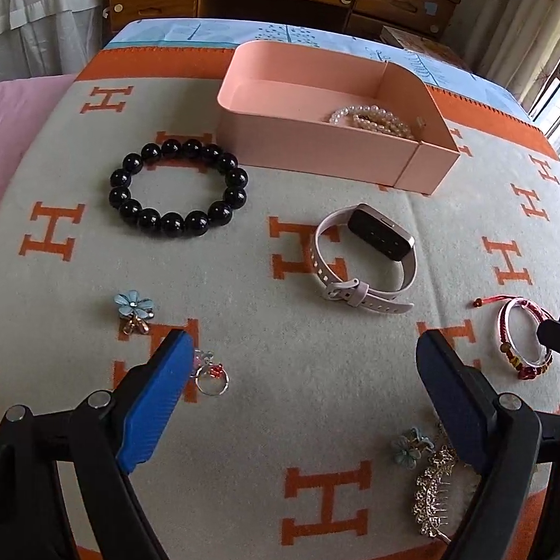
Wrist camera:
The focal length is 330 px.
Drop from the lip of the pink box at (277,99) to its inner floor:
4.4 cm
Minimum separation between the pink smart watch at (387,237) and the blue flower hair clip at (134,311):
8.9 cm
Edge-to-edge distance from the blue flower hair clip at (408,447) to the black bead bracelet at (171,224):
15.5 cm
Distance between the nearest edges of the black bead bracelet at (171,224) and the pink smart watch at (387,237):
4.8 cm
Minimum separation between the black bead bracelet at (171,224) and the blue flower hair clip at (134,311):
3.9 cm
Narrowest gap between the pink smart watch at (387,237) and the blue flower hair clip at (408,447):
6.7 cm
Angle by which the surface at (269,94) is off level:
2 deg
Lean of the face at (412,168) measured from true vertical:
0 deg
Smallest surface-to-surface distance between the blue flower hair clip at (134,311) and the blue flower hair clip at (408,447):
14.3 cm
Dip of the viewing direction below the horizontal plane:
63 deg
